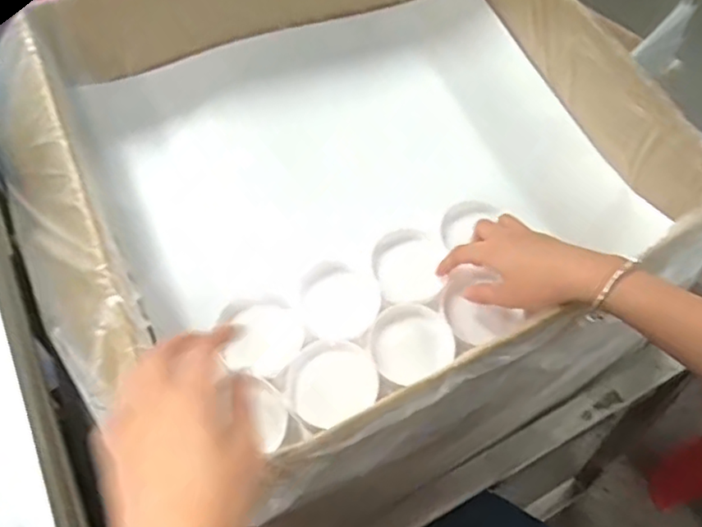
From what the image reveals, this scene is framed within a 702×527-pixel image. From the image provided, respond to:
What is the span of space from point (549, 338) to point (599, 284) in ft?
0.203

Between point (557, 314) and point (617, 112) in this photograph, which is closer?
point (557, 314)

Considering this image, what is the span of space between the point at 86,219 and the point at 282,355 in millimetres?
199

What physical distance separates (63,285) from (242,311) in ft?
0.482

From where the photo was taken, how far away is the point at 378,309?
579 millimetres

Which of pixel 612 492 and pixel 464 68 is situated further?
pixel 612 492

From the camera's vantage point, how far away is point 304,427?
1.748 ft

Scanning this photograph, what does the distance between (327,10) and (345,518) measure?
0.540m

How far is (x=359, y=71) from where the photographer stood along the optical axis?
0.743 m

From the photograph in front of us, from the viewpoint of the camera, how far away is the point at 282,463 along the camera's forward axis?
0.421 meters

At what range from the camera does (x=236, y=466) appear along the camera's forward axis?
338 mm

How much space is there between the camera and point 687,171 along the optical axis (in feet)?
1.912

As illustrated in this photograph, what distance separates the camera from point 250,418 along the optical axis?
0.377 metres

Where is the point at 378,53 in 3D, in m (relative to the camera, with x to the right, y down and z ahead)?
(0.033, -0.253, 0.734)

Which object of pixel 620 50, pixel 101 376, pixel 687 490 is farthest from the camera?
pixel 687 490

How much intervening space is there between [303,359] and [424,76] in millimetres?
378

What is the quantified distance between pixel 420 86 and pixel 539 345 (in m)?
0.374

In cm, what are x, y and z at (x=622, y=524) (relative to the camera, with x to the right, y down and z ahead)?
(48.2, 46.2, 108.8)

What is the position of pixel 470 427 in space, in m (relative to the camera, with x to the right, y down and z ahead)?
(0.104, 0.141, 0.534)

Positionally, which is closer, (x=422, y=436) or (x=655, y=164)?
(x=422, y=436)

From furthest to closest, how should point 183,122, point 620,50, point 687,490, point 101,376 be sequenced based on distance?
1. point 687,490
2. point 183,122
3. point 620,50
4. point 101,376

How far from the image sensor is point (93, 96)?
0.661 m

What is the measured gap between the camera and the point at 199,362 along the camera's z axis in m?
0.380
